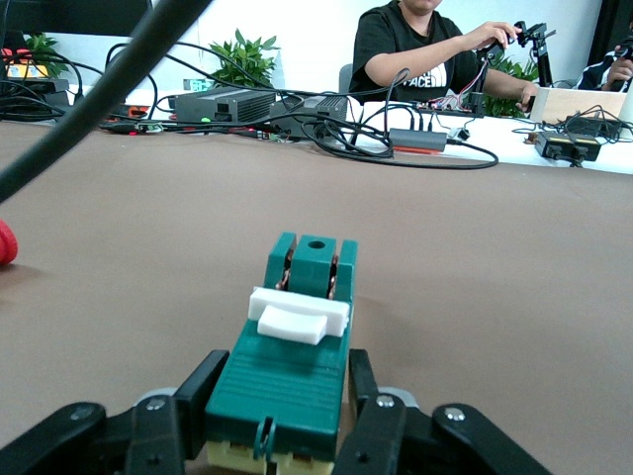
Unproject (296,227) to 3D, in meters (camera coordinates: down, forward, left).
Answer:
(-0.013, 0.323, 0.019)

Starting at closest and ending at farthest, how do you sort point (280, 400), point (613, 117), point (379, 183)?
point (280, 400), point (379, 183), point (613, 117)

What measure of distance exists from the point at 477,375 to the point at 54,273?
9.90 inches

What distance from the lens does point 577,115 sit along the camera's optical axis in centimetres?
93.8

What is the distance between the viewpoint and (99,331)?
19.4 cm

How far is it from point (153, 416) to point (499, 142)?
0.83 meters

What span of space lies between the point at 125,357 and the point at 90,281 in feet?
0.26

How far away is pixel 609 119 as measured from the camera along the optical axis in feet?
3.04

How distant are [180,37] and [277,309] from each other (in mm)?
95

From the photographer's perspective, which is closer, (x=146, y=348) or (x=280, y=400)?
(x=280, y=400)

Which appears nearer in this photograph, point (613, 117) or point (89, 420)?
point (89, 420)

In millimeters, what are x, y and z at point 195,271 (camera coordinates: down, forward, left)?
(19, 251, 81)

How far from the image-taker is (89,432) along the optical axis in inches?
3.99

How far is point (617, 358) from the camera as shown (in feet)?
0.64

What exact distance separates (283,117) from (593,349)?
502 mm

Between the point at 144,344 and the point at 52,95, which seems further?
the point at 52,95

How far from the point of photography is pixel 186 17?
0.278 feet

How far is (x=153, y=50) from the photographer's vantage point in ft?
0.30

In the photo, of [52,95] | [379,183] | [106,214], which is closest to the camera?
[106,214]

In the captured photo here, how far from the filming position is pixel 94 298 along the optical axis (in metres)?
0.22

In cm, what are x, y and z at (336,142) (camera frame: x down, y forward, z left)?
(-16.3, 62.5, -2.9)

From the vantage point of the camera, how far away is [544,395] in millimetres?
171

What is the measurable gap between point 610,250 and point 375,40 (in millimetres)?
1138
